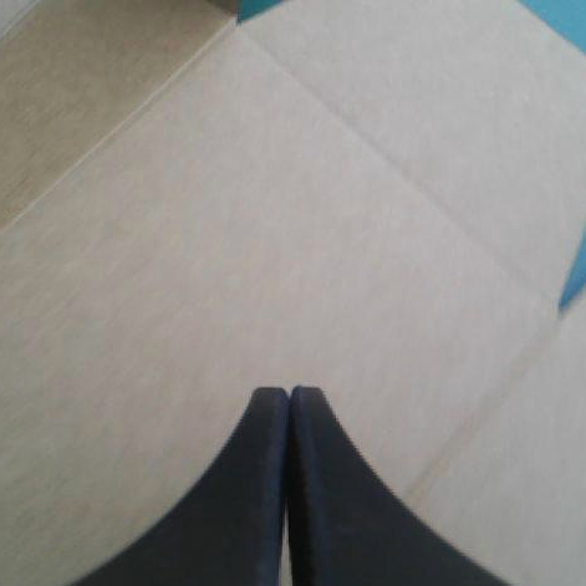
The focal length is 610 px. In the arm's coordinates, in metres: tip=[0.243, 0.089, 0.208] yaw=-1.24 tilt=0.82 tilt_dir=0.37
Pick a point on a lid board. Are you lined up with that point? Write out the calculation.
Lid board: at (197, 249)
Where the gripper would land if lowered vertically: (294, 498)
Offset right in the image ~ -0.045 m
Offset up in the image ~ 0.105 m
Image right, in the arm's axes = (cos(yaw), sin(yaw)) = (cos(-1.24), sin(-1.24)) = (0.325, -0.946)
Image up, in the arm's axes = (-sin(yaw), cos(yaw)) = (0.946, 0.325)
Move = offset right * image right + offset up * image up = -0.045 * (0.325, -0.946) + 0.105 * (0.946, 0.325) = (0.085, 0.077) m
New position = tip + move = (0.243, 0.089) + (0.085, 0.077) = (0.328, 0.166) m
Distance to move = sqrt(0.085**2 + 0.077**2) = 0.115 m
Lined up (within 0.02 m)? 0.115 >= 0.02, so no
